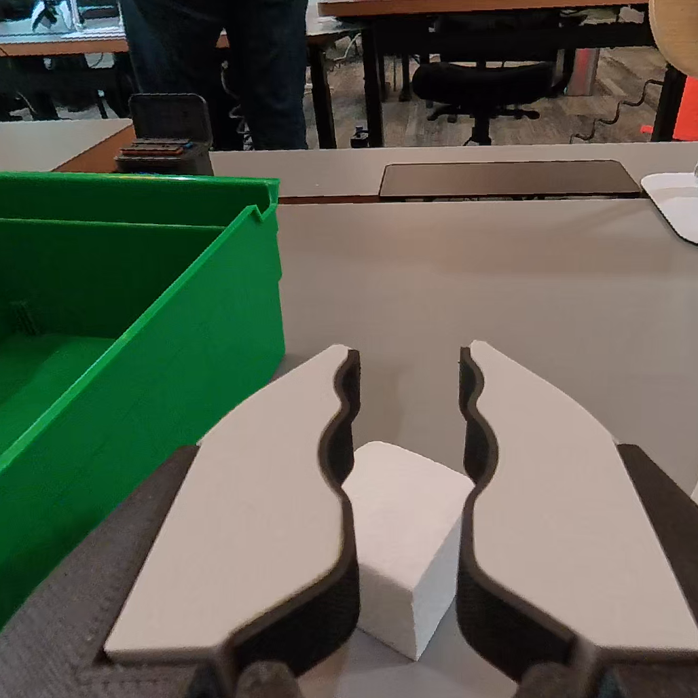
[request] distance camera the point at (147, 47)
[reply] around 1.31 m
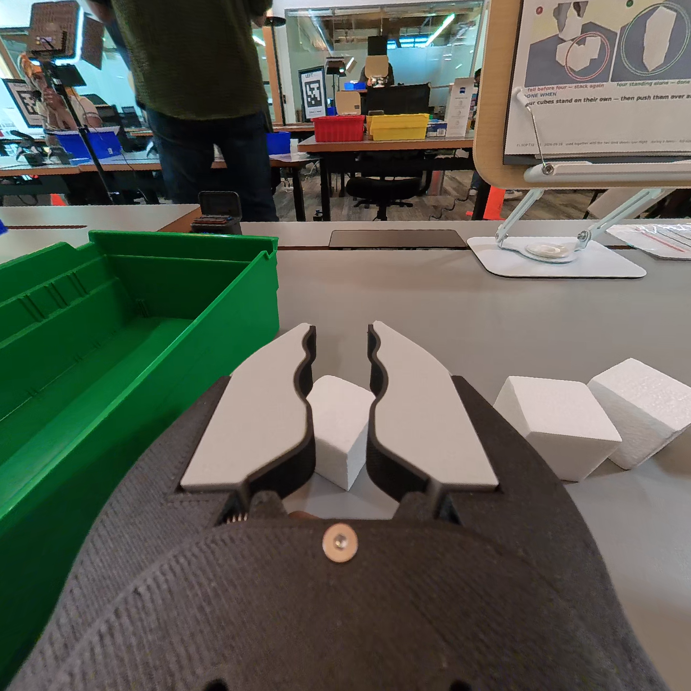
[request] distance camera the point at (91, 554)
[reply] around 0.05 m
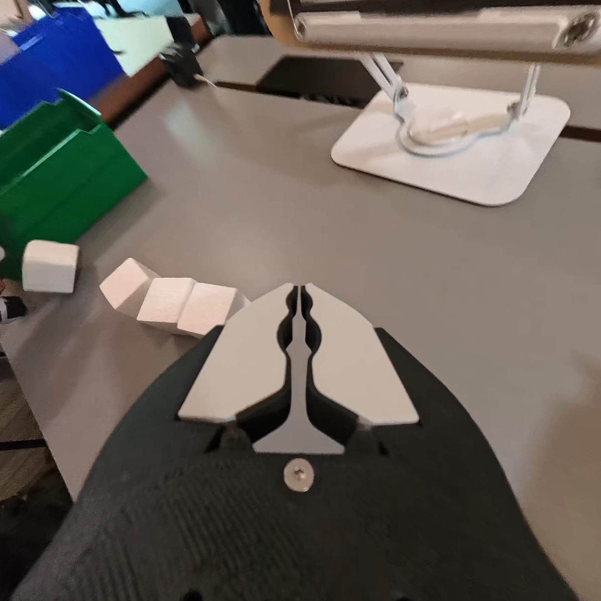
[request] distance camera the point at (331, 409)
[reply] around 0.07 m
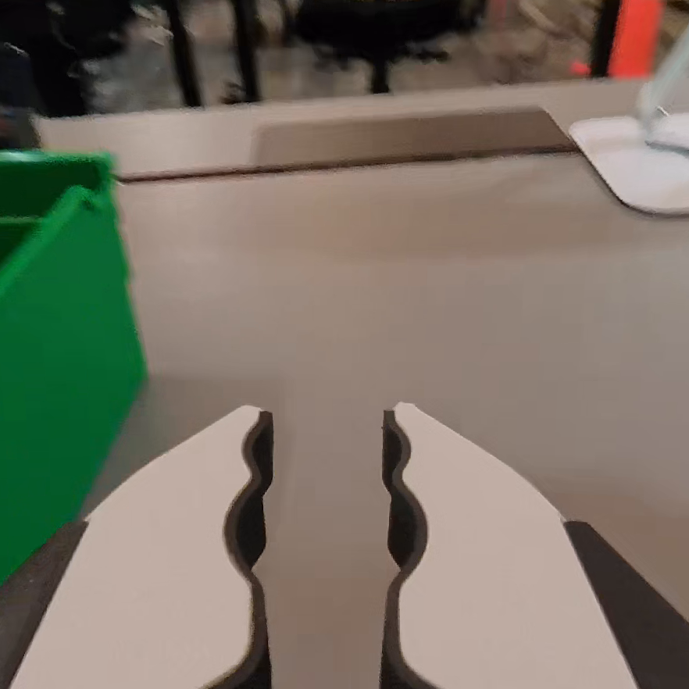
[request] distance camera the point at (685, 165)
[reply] around 0.48 m
